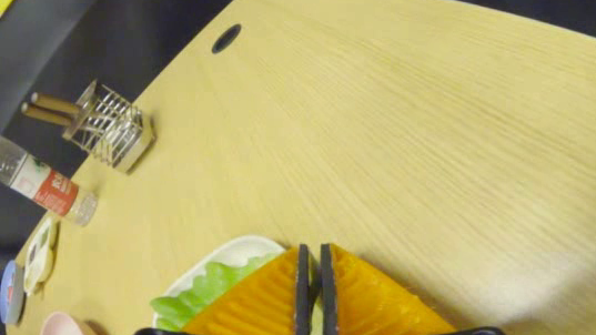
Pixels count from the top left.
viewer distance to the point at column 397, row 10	25.5 cm
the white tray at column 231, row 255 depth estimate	21.4 cm
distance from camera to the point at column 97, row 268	37.1 cm
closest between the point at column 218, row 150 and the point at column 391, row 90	the point at column 391, row 90
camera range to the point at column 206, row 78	42.0 cm
